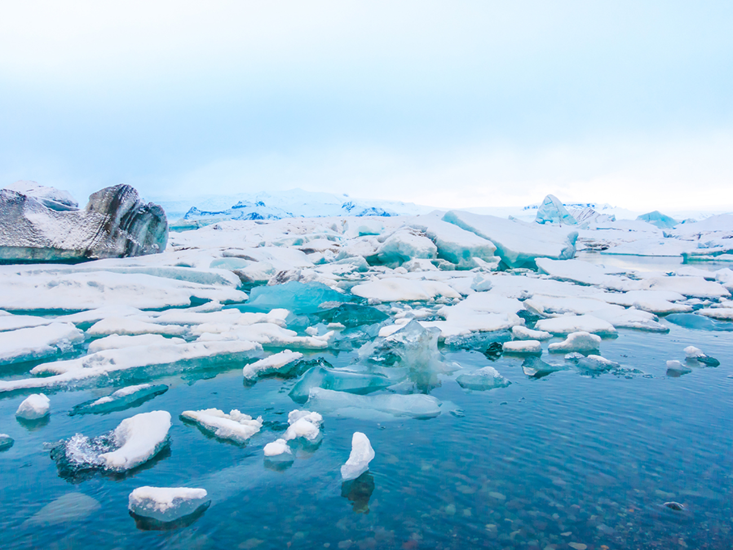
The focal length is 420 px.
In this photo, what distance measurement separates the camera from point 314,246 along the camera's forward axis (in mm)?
12094

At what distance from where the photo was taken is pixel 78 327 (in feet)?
13.2

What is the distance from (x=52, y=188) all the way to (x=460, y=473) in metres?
17.8

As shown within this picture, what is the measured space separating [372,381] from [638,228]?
3087 centimetres

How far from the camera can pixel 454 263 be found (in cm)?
994

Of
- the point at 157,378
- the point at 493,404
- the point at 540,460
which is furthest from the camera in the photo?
the point at 157,378

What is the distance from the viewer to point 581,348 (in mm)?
3484

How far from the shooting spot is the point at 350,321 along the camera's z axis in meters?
4.50

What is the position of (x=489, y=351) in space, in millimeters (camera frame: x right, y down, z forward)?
(1032, 640, 3523)

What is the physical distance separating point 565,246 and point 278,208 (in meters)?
44.0

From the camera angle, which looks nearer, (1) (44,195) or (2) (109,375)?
(2) (109,375)

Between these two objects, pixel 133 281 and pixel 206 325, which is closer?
pixel 206 325

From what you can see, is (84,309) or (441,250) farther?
(441,250)

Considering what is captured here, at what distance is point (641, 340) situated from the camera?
3.83m

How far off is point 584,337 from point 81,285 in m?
5.58

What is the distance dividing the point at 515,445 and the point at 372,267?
827 cm

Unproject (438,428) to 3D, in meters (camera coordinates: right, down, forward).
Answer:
(0.36, 0.76, 2.08)

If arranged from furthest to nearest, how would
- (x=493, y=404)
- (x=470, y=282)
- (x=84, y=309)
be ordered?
(x=470, y=282)
(x=84, y=309)
(x=493, y=404)

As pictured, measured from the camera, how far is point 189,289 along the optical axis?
5.67 metres

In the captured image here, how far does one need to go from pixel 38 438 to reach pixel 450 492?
1878 mm

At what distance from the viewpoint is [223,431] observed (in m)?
1.95

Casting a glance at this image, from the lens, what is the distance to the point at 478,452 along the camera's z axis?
6.07ft

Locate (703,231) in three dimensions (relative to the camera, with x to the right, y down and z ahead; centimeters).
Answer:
(1746, -228, 2167)
